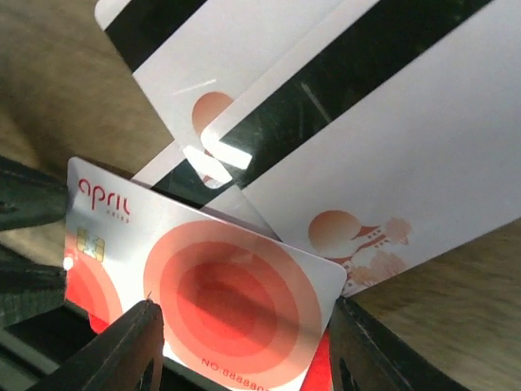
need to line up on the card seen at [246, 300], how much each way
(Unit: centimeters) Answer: right: 0.0 centimetres and up: 0.2 centimetres
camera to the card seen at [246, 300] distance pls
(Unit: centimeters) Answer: 9.9 centimetres
